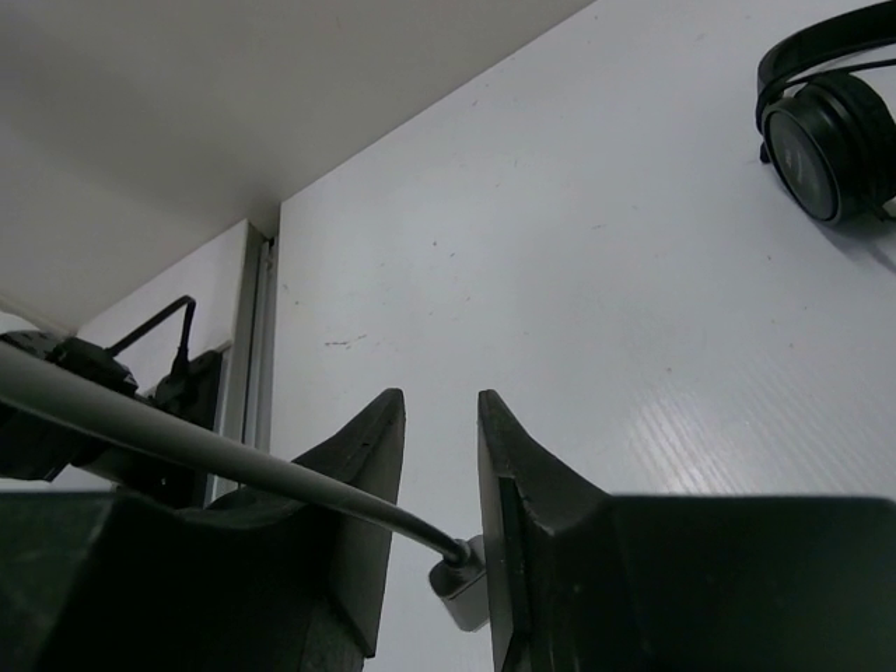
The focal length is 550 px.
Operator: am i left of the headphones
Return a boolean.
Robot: True
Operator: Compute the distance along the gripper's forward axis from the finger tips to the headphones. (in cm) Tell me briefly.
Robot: 14cm from the fingertips.
